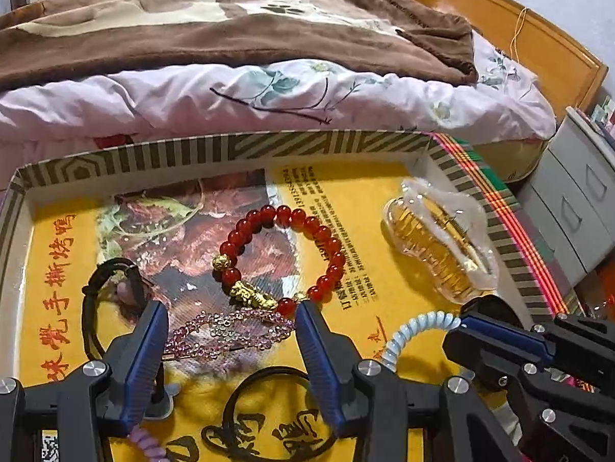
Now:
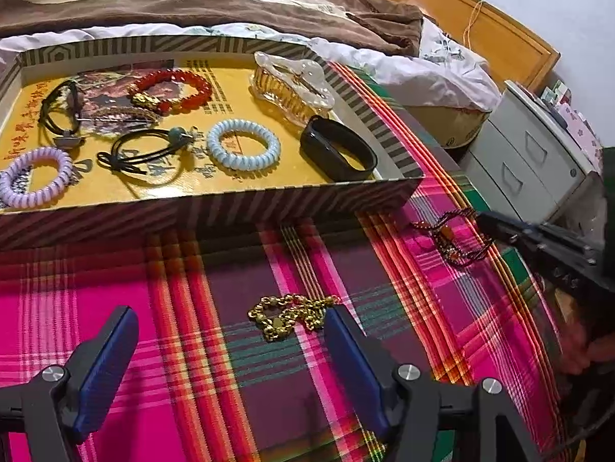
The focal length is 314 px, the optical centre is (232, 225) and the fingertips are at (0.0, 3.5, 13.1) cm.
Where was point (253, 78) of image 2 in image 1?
[388, 213]
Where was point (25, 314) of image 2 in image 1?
out of view
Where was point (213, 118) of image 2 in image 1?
[358, 320]
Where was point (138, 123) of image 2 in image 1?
[250, 349]
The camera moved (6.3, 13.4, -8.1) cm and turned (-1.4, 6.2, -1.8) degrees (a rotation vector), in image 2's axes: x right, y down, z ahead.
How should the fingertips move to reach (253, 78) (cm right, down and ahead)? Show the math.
Match in image 1: (388, 213)
Lens distortion: too large to triangulate
Estimated depth ≈ 27.8 cm
Right of the camera ≈ 1.9 cm
Down from the camera ≈ -14.1 cm
Offset = (right, down, depth) − fingertips = (1.9, -14.1, 27.8) − (0.0, 3.5, 13.1) = (1.9, -17.6, 14.7) cm
Between the fingers? no
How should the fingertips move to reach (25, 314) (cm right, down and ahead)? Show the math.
Match in image 1: out of view, so can't triangulate
Estimated depth ≈ 13.0 cm
Right of the camera ≈ -10.6 cm
Down from the camera ≈ 4.5 cm
Offset = (right, down, depth) − fingertips = (-10.6, 4.5, 13.0) − (0.0, 3.5, 13.1) = (-10.6, 1.0, -0.1) cm
Between the fingers? no
